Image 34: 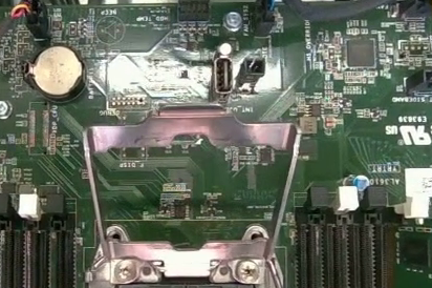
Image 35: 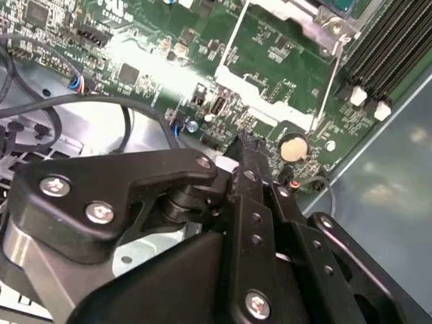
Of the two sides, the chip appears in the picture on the left.
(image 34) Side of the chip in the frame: right.
